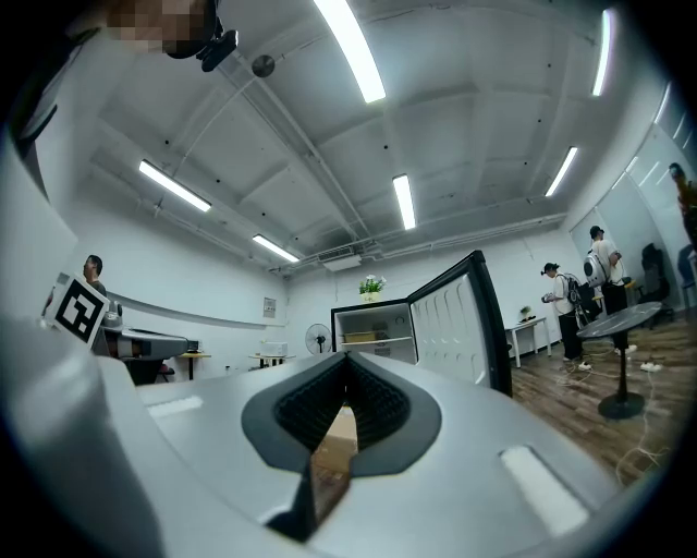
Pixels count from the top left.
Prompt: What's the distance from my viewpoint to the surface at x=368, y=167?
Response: About 2476 mm.

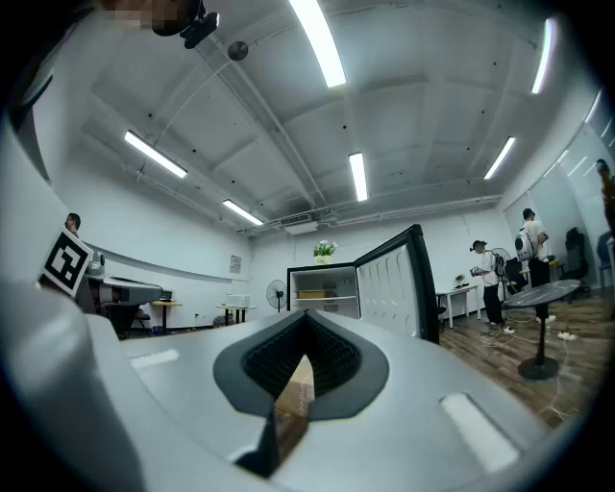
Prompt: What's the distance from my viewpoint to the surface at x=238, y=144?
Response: About 2155 mm.

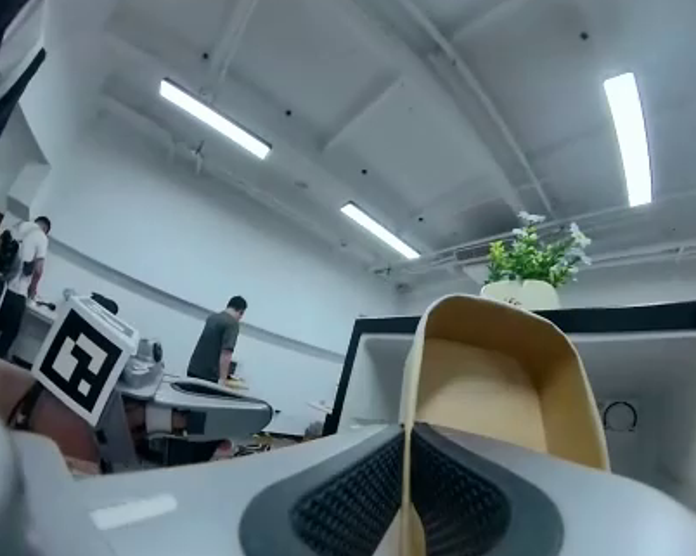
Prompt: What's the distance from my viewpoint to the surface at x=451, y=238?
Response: About 3745 mm.

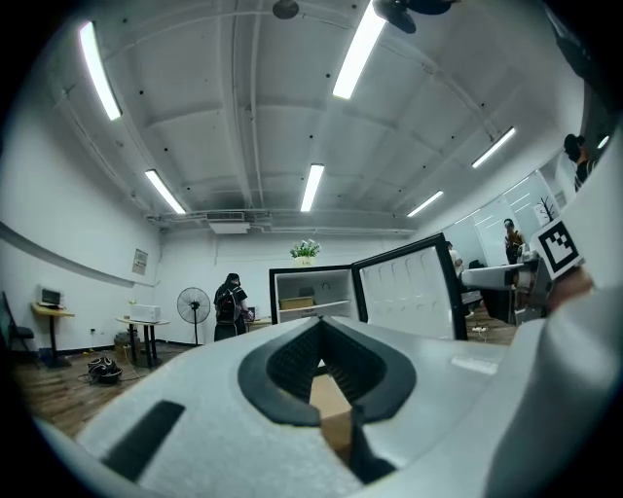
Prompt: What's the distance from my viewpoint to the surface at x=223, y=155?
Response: About 2100 mm.

